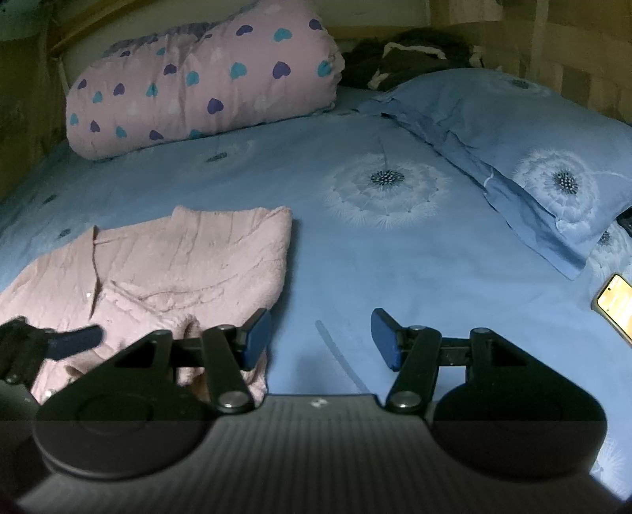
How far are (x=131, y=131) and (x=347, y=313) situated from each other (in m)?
0.764

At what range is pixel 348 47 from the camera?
106.0cm

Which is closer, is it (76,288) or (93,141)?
(76,288)

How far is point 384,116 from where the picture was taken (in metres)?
0.641

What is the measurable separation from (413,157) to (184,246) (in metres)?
0.360

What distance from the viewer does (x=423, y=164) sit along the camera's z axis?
1.330 ft

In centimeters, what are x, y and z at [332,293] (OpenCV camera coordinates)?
(1.0, 4.0, 24.1)

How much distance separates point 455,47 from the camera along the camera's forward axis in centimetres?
81.2

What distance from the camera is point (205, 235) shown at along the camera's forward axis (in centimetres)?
31.7

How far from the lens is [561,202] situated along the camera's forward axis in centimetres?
23.3

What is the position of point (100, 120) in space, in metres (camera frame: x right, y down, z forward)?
(-0.627, -0.355, 0.600)

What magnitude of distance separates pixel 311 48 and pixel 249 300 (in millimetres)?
602

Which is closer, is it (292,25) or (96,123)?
(292,25)

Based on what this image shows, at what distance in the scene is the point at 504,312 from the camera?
0.199 m

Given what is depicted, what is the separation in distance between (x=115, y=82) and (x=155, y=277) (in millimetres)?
695

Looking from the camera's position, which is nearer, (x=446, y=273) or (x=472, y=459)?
(x=472, y=459)

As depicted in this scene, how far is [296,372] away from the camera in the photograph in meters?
0.188

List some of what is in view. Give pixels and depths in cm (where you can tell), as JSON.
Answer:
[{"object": "lit phone", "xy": [616, 304]}, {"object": "cardigan", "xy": [189, 257], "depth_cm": 29.0}, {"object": "blue pillow", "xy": [533, 150], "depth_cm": 28.7}]
